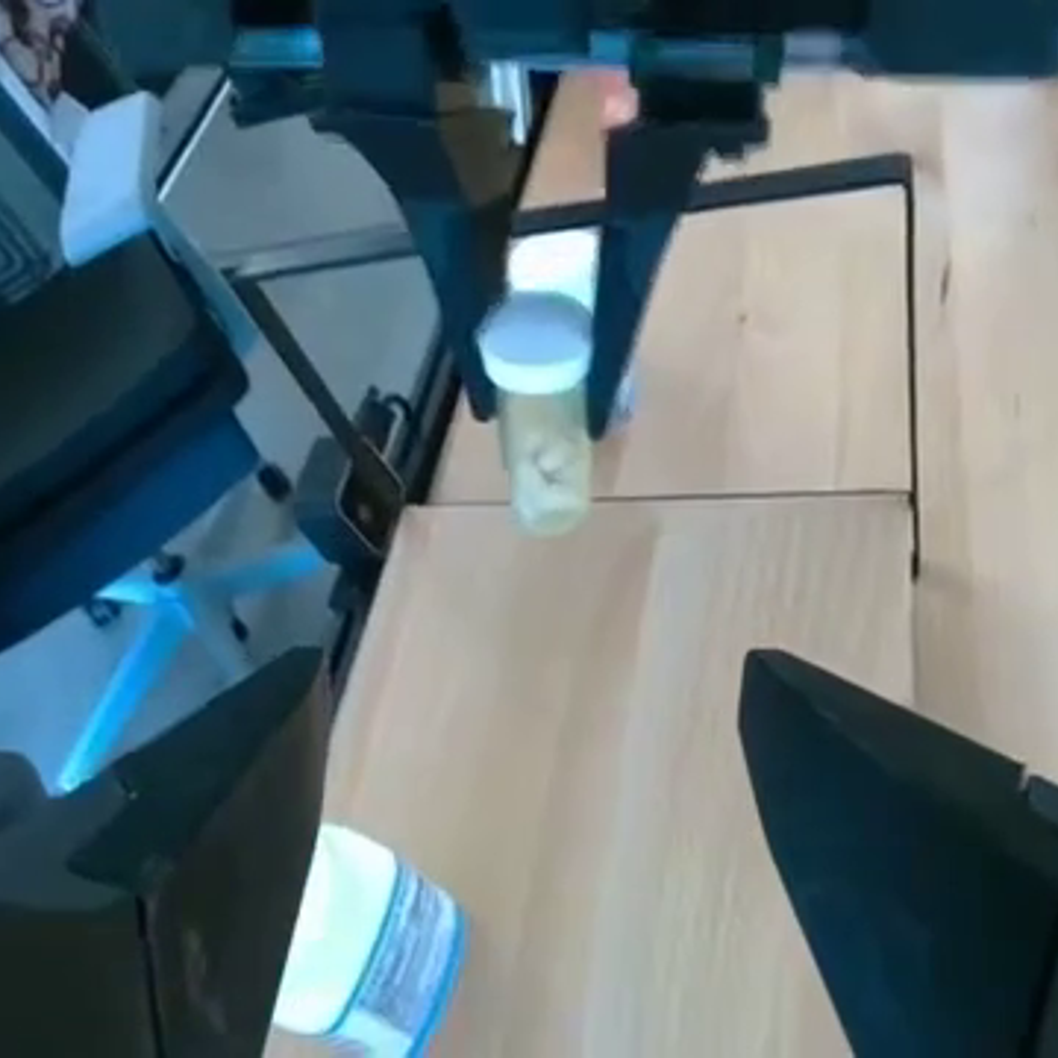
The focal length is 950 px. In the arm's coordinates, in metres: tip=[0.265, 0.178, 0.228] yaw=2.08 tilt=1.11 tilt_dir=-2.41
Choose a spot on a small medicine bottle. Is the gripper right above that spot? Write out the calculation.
Small medicine bottle: at (545, 412)
Spot straight below the gripper: (791, 1032)
Gap right in the picture ≈ -0.015 m
Gap up in the picture ≈ 0.107 m
Picture right, in the arm's axes = (cos(yaw), sin(yaw)) = (cos(2.08), sin(2.08)) = (-0.487, 0.873)
Picture up, in the arm's axes = (-sin(yaw), cos(yaw)) = (-0.873, -0.487)
Move = gap right * picture right + gap up * picture up = -0.015 * (-0.487, 0.873) + 0.107 * (-0.873, -0.487) = (-0.086, -0.065) m
Target = tip + move = (0.265, 0.178) + (-0.086, -0.065) = (0.179, 0.113) m
Length of the move = sqrt((-0.086)^2 + (-0.065)^2) = 0.108 m
Lined up (within 0.02 m)? 0.108 >= 0.02, so no
